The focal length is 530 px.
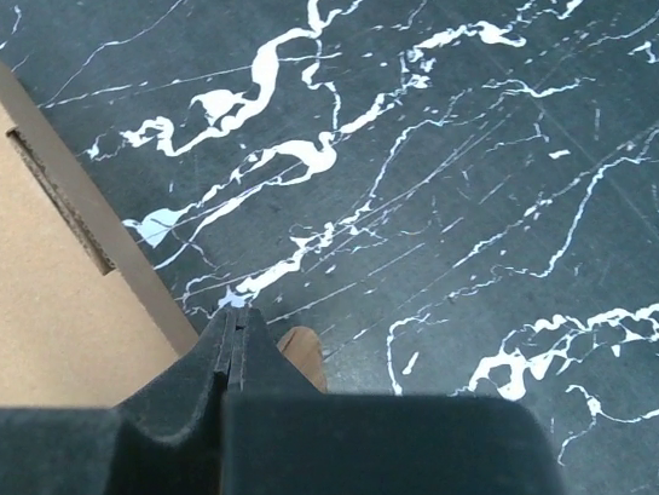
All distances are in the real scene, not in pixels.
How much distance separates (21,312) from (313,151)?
136 millimetres

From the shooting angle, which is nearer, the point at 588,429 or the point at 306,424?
the point at 306,424

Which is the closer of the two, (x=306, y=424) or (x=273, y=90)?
(x=306, y=424)

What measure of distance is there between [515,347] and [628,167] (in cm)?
9.5

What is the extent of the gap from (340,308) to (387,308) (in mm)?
20

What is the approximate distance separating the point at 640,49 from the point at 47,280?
270 mm

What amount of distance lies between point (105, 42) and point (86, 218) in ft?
0.34

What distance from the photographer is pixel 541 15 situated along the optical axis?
10.07 inches

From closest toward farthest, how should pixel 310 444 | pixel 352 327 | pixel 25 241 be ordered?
pixel 310 444 < pixel 25 241 < pixel 352 327

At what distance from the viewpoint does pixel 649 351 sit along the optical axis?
0.24 m

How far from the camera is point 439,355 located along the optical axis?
0.748 feet

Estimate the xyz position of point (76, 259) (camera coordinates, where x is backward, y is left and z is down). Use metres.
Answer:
(-0.159, 0.081, 0.004)

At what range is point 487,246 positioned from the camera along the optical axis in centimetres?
23.7

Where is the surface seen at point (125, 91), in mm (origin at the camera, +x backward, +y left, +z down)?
(-231, 94, -72)

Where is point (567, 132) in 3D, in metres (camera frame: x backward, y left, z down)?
(-0.248, -0.105, -0.051)

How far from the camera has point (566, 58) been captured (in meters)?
0.25

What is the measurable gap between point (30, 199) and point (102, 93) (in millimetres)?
89

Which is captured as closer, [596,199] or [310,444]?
[310,444]

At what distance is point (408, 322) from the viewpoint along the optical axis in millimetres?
229

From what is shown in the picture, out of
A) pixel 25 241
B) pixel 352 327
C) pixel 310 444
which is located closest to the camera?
pixel 310 444

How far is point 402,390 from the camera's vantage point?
0.736 feet

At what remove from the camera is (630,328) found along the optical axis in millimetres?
238

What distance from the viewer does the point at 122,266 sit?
6.70 inches
